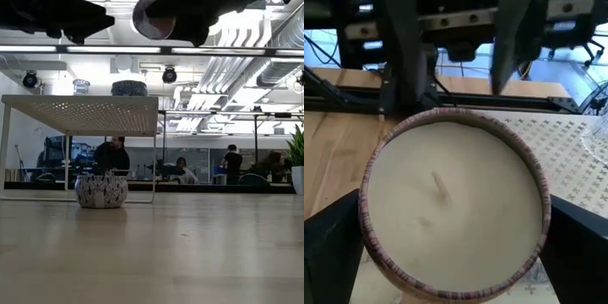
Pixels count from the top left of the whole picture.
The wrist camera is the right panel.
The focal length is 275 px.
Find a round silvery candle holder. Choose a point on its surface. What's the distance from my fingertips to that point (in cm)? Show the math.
Where the fingertips would meet: pixel (452, 199), depth ≈ 10.9 cm
Round silvery candle holder: pixel (453, 203), depth ≈ 8.3 cm
Ahead = object depth - fingertip depth = 8.3 - 10.9 = -2.6 cm
Right of the fingertips ≈ -0.2 cm
Down from the fingertips ≈ -0.3 cm
Distance = √(ahead² + right² + down²) = √((-2.6)² + (-0.2)² + (-0.3)²) = 2.6 cm
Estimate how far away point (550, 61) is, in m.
2.922
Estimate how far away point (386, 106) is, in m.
0.553
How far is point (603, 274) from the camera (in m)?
0.066
